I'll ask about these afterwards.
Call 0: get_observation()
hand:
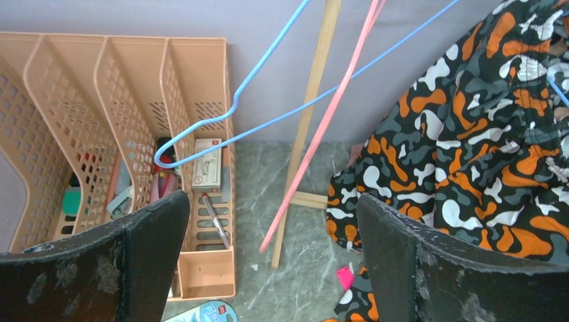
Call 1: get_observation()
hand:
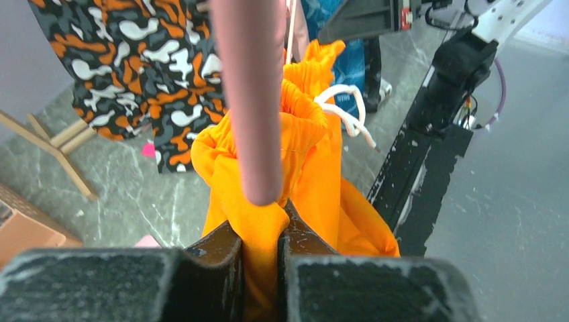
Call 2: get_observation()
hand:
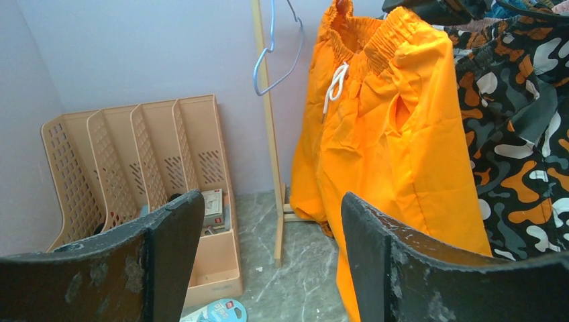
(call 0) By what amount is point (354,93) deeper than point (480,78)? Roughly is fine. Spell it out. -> Twenty centimetres
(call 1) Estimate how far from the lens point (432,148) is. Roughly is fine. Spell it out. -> Fifty-four centimetres
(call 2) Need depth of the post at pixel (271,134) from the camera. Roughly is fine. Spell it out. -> Fifty-five centimetres
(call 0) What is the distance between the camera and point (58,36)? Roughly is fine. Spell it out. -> Thirty-nine centimetres
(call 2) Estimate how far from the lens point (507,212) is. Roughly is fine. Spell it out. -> Thirty-six centimetres
